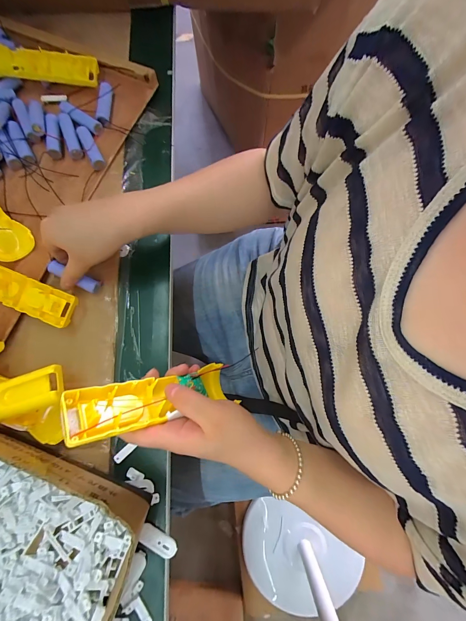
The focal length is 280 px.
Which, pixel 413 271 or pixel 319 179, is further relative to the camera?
pixel 319 179

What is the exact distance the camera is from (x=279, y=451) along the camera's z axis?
0.268 m

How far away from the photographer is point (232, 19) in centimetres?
63.4

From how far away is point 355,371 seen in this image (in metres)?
0.220

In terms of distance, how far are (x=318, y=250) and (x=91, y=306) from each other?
295mm

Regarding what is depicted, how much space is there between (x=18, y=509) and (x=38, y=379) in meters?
0.133

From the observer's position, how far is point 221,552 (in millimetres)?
925

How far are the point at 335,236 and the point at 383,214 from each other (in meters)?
0.039

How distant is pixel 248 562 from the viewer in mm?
864

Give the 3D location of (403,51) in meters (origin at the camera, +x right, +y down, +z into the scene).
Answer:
(0.103, -0.157, 0.170)

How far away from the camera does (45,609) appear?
0.269 meters

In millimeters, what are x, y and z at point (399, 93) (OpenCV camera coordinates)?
(106, -138, 179)

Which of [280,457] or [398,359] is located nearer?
[398,359]

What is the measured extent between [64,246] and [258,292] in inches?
10.56

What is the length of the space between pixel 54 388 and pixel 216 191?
29.1 centimetres

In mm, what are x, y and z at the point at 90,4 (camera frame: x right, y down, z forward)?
(-230, -494, 455)

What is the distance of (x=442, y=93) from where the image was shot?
158 mm

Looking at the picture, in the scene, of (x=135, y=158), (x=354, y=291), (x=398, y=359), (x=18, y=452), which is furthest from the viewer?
(x=135, y=158)

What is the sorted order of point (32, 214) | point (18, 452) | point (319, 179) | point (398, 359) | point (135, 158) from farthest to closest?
point (135, 158)
point (32, 214)
point (18, 452)
point (319, 179)
point (398, 359)

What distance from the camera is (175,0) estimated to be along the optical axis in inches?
18.76

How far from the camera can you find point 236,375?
0.471 metres

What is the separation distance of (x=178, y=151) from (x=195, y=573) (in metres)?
1.689

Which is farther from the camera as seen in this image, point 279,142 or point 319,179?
point 279,142
